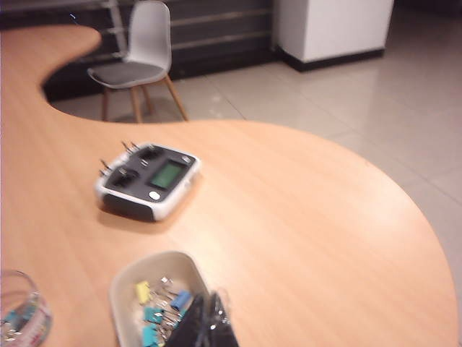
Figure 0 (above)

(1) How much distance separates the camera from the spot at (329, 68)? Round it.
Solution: 331 centimetres.
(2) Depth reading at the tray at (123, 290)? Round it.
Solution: 43 centimetres.
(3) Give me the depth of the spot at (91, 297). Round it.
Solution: 46 centimetres.
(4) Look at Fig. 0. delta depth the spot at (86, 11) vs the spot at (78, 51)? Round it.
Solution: 119 centimetres.
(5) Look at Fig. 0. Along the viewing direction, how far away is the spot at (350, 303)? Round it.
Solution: 44 centimetres.
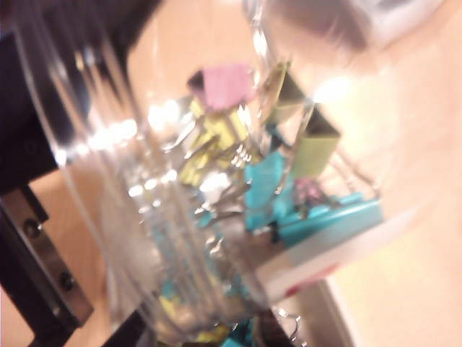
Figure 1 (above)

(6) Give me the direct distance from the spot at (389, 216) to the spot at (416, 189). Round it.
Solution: 3 centimetres.
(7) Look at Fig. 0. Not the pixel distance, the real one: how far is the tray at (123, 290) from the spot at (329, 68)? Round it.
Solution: 330 centimetres.
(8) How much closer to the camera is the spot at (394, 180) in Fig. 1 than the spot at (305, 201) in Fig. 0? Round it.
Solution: 37 centimetres.
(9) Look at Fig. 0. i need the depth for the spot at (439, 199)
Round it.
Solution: 173 centimetres.
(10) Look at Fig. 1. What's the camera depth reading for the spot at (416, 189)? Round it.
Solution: 23 centimetres.
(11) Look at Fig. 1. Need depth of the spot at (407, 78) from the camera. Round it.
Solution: 28 centimetres.
